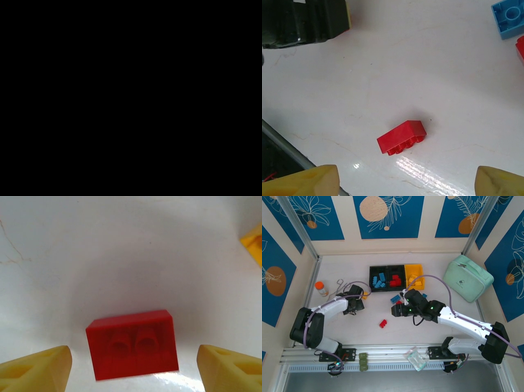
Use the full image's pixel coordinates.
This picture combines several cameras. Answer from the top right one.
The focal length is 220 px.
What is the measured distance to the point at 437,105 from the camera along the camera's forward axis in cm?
25.0

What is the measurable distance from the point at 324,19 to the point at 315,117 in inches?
6.80

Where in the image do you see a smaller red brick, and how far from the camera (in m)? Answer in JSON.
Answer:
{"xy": [401, 137], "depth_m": 0.235}

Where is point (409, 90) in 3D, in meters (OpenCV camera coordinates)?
(0.021, -0.010, 0.273)

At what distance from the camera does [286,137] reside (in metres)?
0.408

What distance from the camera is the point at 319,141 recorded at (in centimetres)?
35.6

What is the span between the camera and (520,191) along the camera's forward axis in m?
0.068

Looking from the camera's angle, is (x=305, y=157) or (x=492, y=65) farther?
(x=305, y=157)

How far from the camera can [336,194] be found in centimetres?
9.4

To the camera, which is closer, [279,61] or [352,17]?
[352,17]

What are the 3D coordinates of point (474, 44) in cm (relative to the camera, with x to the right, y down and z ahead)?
(9.1, -5.9, 23.3)

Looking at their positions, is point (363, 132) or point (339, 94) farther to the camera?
point (339, 94)

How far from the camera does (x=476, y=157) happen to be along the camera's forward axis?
0.719 feet

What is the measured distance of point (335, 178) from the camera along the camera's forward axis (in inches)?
3.63

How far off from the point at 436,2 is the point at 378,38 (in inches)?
3.69

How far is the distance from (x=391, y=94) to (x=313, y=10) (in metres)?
0.136

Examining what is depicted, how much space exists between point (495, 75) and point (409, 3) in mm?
153

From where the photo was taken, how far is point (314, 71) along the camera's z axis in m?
0.383
